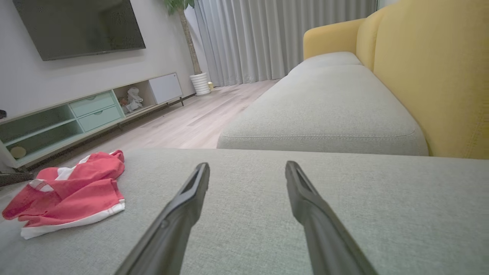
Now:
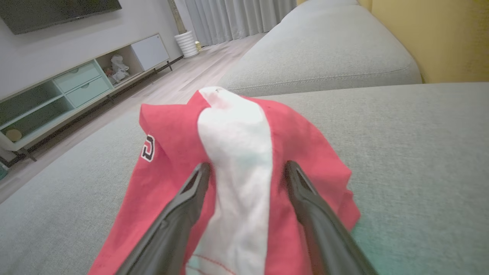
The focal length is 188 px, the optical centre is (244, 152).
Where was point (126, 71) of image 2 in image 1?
[140, 102]
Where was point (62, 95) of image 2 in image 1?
[74, 119]
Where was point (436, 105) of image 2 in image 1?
[449, 190]
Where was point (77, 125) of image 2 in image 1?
[82, 148]
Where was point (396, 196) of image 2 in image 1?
out of view
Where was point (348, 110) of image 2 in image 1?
[356, 185]
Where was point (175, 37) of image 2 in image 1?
[191, 77]
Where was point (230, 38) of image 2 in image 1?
[241, 82]
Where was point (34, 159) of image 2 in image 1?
[32, 178]
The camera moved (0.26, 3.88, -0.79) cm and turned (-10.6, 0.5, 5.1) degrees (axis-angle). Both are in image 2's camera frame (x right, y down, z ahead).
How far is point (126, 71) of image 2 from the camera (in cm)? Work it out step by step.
Match in image 1: (140, 102)
Lens distortion: small
With the camera's turn undone = (140, 102) rotated by (10.6, -0.5, -5.1) degrees = (125, 73)
Disparity in y = 73 − 71 = 2 px, too small to triangulate
Depth by eye ≈ 233.8 cm
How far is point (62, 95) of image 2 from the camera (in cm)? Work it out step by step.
Match in image 1: (74, 119)
Lens distortion: too large to triangulate
Depth by eye ≈ 163.8 cm
